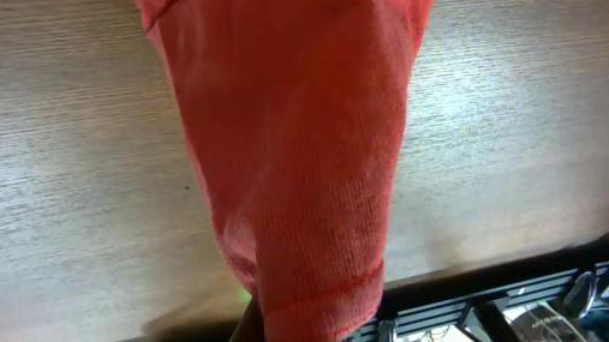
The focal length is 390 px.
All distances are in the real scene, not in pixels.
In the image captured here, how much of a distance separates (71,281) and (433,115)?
0.280 m

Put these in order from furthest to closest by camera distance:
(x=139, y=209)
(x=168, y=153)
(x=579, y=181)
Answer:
(x=579, y=181) → (x=139, y=209) → (x=168, y=153)

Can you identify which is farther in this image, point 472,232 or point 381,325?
point 381,325

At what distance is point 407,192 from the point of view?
1.000 ft

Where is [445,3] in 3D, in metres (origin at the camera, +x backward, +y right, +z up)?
(-0.209, 0.076, 0.091)

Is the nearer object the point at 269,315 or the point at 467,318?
the point at 269,315

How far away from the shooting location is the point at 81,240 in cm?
25.5

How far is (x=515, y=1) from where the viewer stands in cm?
22.0

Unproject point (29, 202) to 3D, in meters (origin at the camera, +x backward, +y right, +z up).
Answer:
(-0.225, -0.163, -0.019)

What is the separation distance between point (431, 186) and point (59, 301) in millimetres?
297

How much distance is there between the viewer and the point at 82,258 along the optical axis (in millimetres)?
265

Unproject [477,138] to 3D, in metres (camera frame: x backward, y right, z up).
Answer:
(-0.284, 0.125, 0.024)

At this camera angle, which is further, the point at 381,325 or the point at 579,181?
the point at 381,325

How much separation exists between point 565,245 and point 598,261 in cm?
4.4

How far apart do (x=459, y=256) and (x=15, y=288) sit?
373 millimetres

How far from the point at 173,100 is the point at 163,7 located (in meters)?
0.056

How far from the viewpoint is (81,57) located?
0.180 metres

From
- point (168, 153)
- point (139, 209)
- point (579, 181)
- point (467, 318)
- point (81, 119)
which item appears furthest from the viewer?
point (467, 318)

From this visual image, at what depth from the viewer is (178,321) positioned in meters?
0.342

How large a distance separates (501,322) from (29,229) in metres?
0.431

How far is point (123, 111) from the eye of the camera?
0.203 meters

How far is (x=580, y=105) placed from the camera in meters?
0.289

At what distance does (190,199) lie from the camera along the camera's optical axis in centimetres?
25.4
